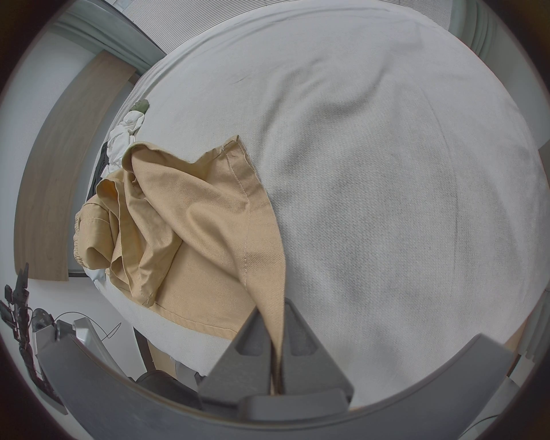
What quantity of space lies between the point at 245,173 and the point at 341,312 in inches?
5.82

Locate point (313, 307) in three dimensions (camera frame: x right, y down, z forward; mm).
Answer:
(33, 73, 111)

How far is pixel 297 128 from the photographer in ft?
0.443

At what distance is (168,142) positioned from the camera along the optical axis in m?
0.214

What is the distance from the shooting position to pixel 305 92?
13.8cm

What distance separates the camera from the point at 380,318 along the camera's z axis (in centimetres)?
9.3

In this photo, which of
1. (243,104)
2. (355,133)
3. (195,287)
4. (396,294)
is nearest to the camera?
(396,294)

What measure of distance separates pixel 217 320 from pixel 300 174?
0.164 metres

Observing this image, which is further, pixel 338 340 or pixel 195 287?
pixel 195 287

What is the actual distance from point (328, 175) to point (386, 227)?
2.54 inches

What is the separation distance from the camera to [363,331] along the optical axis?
0.315 ft

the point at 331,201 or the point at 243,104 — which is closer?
the point at 331,201

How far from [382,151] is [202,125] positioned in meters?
0.237

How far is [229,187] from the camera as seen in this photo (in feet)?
0.442

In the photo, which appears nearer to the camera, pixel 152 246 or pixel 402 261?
pixel 402 261

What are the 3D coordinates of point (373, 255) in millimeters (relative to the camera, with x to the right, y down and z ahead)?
(78, 27, 102)

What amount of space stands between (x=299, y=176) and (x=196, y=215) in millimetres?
98

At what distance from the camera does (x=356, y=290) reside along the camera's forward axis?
4.06 inches

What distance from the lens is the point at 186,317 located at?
0.138m

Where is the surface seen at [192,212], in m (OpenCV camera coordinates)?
(-0.074, -0.008, 0.122)

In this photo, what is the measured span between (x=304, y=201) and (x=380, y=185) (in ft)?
0.219

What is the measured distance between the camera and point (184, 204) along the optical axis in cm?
12.4

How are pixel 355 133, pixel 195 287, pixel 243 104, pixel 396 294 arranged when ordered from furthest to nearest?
1. pixel 243 104
2. pixel 195 287
3. pixel 355 133
4. pixel 396 294
